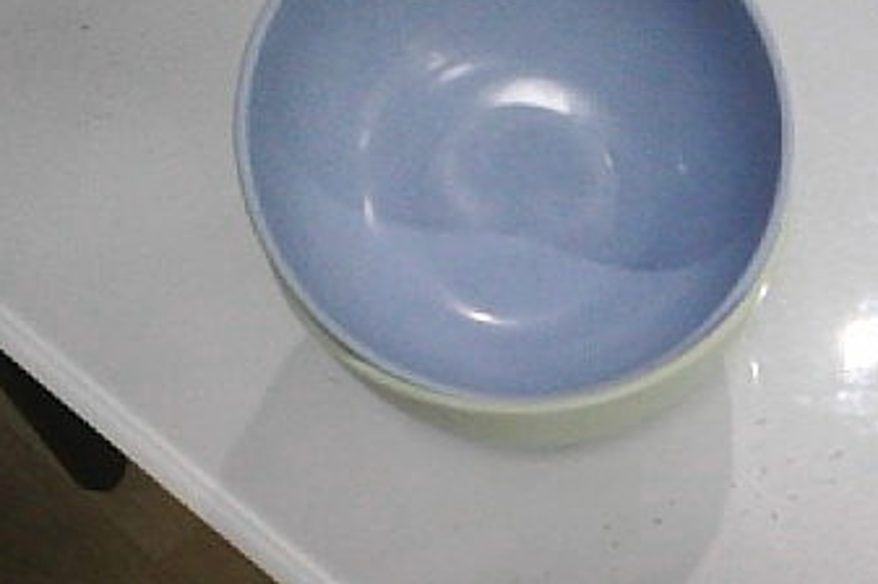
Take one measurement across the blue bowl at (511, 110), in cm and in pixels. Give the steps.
True size ≈ 13.3 cm
Opposite edges: (238, 147), (785, 147)
Apparent size = 785 - 238 = 547 px
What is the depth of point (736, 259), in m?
0.33
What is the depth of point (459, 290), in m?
0.36
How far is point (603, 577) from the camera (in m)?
0.34
